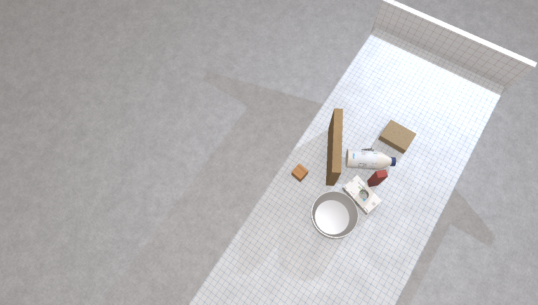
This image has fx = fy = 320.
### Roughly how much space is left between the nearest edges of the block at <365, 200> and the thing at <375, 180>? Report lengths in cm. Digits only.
0.9

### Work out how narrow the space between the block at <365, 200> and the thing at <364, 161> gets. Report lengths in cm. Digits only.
2.6

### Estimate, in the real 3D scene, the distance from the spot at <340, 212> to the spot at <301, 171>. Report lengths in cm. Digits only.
18.8

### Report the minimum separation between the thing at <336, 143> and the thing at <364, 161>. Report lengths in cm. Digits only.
3.6

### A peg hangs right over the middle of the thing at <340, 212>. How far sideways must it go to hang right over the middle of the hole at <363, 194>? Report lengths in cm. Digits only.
12.4

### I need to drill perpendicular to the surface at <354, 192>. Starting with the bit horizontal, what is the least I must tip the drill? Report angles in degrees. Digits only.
89

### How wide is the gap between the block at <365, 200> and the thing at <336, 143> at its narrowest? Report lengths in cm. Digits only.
2.7

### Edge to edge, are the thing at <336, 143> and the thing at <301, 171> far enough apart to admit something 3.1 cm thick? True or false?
true

